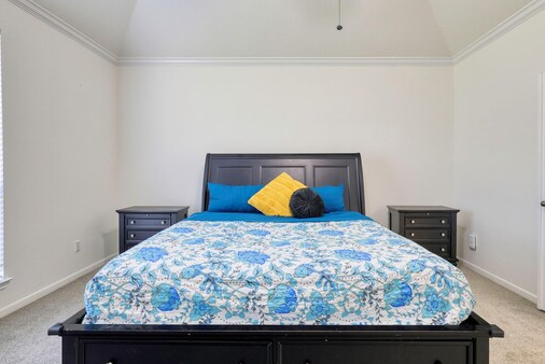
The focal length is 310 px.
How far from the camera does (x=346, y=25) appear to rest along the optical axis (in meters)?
3.71

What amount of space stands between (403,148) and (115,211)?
3909 millimetres

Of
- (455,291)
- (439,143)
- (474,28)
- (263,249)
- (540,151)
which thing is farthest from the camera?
(439,143)

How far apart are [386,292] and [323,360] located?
1.51ft

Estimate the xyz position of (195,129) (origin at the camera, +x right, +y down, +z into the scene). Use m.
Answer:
(-1.06, -0.72, 4.23)

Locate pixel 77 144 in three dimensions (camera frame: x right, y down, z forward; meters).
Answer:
(-2.22, -0.43, 3.55)

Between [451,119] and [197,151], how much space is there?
139 inches

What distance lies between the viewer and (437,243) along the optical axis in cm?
360

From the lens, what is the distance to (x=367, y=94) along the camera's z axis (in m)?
4.13

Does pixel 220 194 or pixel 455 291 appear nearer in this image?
pixel 455 291

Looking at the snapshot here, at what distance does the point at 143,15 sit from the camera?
3.76m

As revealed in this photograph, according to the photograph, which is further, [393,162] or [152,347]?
[393,162]

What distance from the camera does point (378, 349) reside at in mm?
1513

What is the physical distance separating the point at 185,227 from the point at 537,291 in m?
3.19

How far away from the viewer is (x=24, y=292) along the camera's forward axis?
2.88 meters

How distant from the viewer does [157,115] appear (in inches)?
167

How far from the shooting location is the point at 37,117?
3.01 meters

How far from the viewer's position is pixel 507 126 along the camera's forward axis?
3172 mm

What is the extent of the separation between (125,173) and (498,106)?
471 cm

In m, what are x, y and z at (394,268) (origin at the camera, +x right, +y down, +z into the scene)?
(0.64, 0.45, 1.59)

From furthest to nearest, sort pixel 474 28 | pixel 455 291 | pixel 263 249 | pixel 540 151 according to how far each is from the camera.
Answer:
pixel 474 28, pixel 540 151, pixel 263 249, pixel 455 291

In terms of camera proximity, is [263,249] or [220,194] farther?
[220,194]

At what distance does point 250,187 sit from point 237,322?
2170mm
